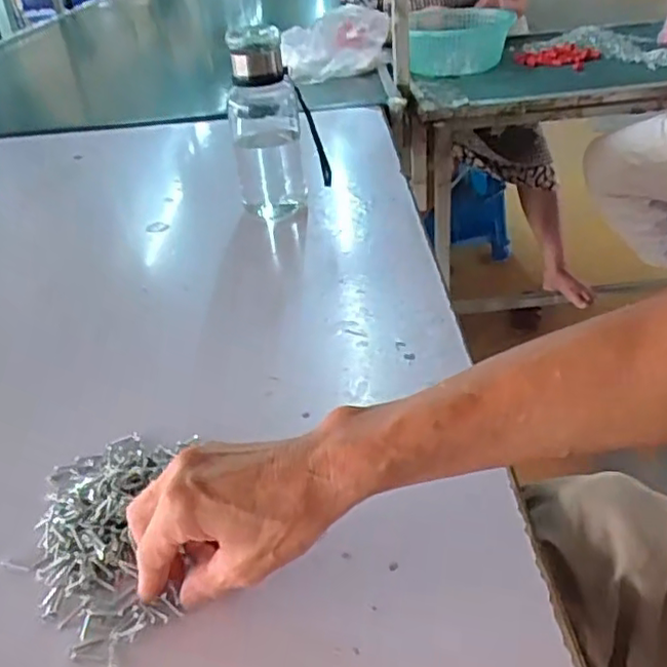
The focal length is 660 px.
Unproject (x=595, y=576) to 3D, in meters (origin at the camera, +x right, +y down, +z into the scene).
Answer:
(0.160, 0.148, 0.401)

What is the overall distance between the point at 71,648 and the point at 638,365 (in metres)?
0.34

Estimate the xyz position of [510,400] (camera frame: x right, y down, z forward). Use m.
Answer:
(0.090, 0.034, 0.335)

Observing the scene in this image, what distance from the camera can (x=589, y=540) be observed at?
416 millimetres

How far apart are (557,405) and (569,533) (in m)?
0.14

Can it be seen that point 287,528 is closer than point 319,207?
Yes

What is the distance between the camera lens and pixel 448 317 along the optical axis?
2.059 feet

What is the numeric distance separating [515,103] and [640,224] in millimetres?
368

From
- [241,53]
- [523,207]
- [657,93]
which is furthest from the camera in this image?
[523,207]

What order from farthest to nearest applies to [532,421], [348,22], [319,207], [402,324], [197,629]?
[348,22], [319,207], [402,324], [197,629], [532,421]

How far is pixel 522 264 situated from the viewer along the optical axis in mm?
2343

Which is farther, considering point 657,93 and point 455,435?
point 657,93

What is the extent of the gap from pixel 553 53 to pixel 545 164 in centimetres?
33.6

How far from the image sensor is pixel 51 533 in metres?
0.44

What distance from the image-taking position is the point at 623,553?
396 mm

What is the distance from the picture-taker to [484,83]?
1.44m

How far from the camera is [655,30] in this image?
1.77m

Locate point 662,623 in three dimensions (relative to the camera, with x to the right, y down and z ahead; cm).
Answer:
(18.8, 16.5, 37.6)

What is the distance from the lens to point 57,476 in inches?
19.53

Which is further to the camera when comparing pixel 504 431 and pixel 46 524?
pixel 46 524

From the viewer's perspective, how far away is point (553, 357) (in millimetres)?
342

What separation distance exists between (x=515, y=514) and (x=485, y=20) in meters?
1.52

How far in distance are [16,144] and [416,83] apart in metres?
0.86
